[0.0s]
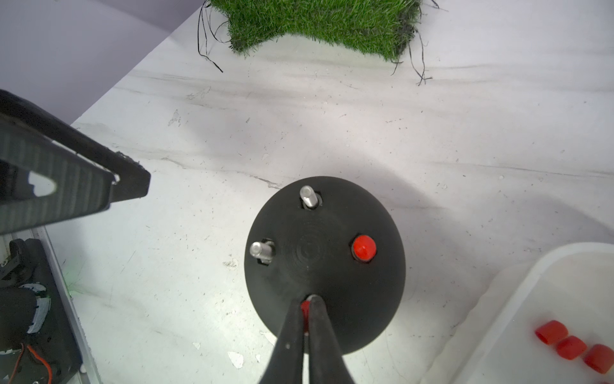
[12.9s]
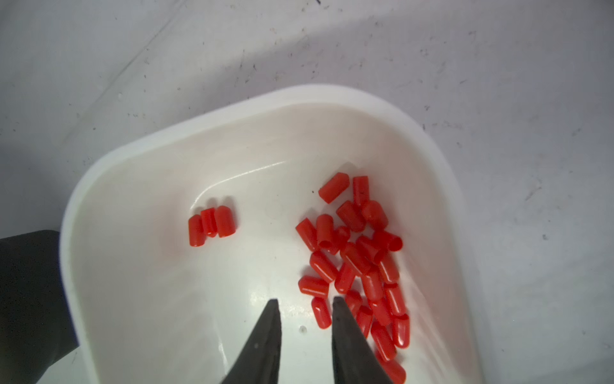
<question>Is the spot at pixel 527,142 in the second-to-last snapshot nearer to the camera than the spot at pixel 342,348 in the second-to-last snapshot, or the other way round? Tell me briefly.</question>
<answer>The spot at pixel 342,348 in the second-to-last snapshot is closer.</answer>
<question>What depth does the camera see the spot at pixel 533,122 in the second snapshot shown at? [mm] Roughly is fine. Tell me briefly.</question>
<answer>I'd say 118 millimeters.</answer>
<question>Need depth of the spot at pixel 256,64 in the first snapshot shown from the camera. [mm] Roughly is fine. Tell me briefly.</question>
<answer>It's roughly 346 millimeters from the lens.</answer>
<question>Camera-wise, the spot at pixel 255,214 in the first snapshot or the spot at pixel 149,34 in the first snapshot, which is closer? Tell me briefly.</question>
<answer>The nearer one is the spot at pixel 255,214 in the first snapshot.</answer>
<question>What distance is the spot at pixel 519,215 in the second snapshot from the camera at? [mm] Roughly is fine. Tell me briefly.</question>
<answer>The spot at pixel 519,215 in the second snapshot sits about 121 millimeters away.</answer>
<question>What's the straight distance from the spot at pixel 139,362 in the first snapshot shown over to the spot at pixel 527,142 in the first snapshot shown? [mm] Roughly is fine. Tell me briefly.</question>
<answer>My estimate is 465 millimeters.</answer>
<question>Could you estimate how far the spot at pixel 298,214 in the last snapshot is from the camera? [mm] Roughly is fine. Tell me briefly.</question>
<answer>Maybe 141 millimeters.</answer>
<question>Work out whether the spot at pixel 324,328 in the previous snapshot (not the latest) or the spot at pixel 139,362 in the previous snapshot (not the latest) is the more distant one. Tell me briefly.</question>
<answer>That's the spot at pixel 139,362 in the previous snapshot (not the latest).</answer>
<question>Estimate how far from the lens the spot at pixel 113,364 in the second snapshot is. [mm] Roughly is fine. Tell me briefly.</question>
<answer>About 103 millimeters.</answer>
